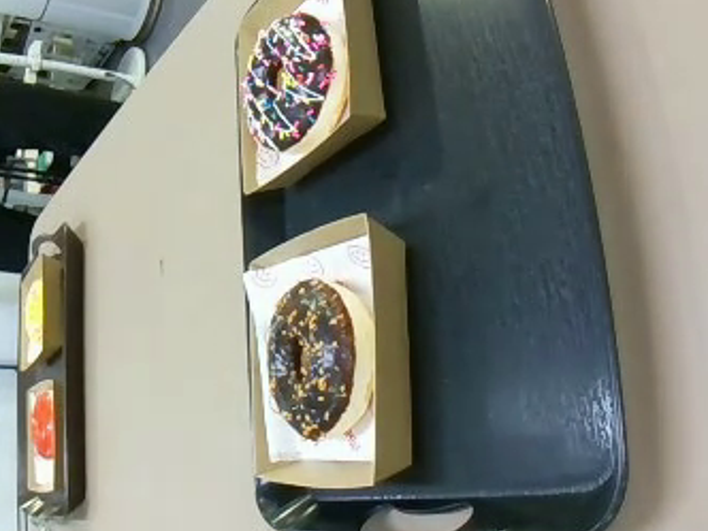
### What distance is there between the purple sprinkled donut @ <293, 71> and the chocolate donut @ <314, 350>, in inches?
Roughly 7.1 in.

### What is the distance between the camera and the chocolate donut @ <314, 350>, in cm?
Close to 44.2 cm.

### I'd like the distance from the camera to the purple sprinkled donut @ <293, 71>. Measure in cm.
It's 48.7 cm away.

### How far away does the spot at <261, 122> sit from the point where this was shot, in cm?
51.5 cm or so.

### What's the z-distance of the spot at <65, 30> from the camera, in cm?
Maybe 342.7 cm.

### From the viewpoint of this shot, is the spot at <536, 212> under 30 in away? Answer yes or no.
yes

